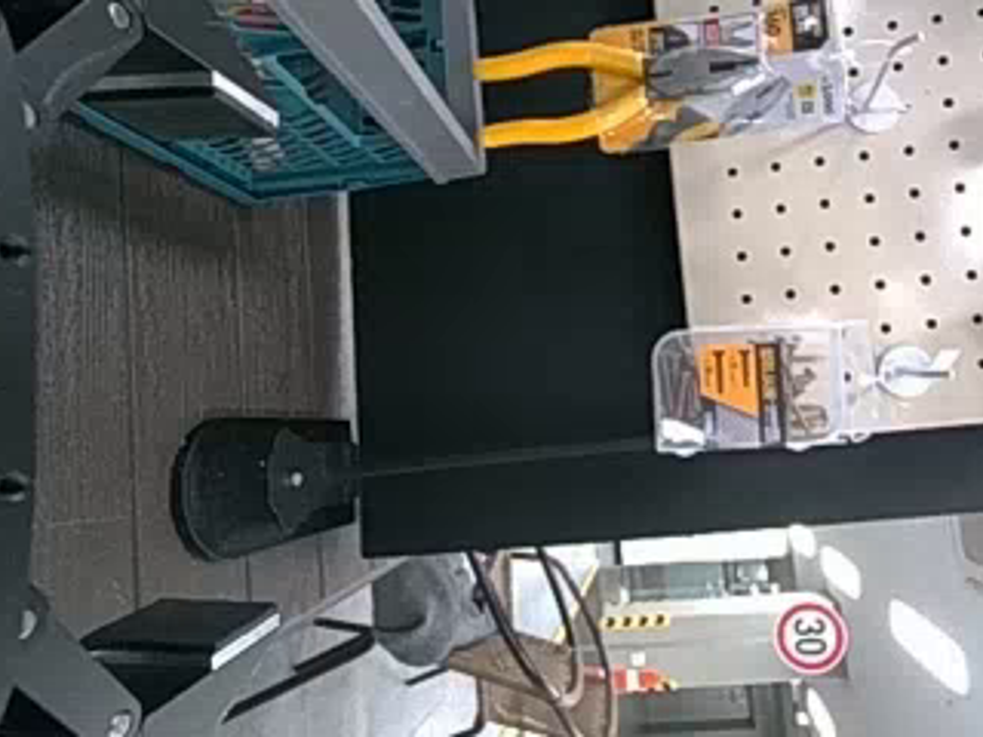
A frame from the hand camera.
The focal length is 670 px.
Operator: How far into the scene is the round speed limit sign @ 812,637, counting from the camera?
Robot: Around 450.4 cm.
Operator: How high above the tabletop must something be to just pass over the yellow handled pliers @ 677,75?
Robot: Its top is 29.9 cm up.
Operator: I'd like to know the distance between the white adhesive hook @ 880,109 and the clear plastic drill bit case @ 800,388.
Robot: 22.2 cm or so.
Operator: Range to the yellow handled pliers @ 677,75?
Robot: The depth is 36.2 cm.
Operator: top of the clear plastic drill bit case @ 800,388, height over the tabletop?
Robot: Its top is 34.5 cm up.
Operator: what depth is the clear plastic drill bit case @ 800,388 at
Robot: Maybe 34.7 cm.
